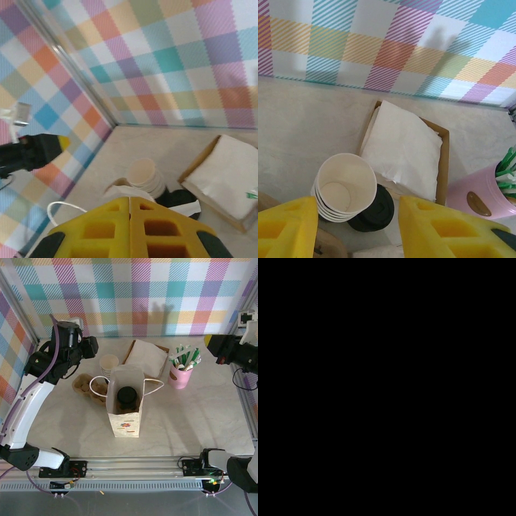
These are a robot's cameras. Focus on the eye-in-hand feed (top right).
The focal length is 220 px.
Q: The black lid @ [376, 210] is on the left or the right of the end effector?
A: right
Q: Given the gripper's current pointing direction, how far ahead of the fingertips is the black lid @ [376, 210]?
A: 0.23m
